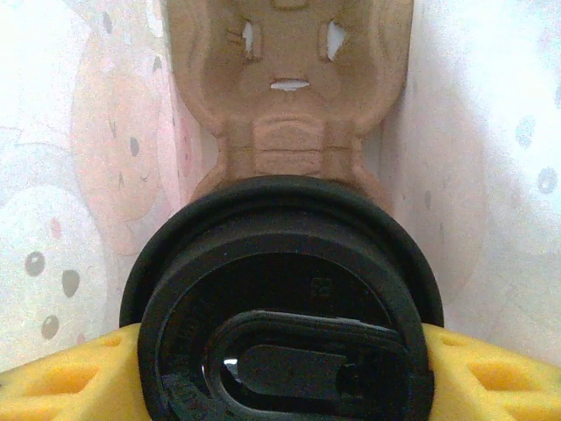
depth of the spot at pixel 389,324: 7.7 cm
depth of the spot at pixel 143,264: 8.7 cm
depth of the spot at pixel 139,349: 8.0 cm
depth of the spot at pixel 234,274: 7.6 cm
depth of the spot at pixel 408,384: 7.6 cm
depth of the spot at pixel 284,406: 8.2 cm
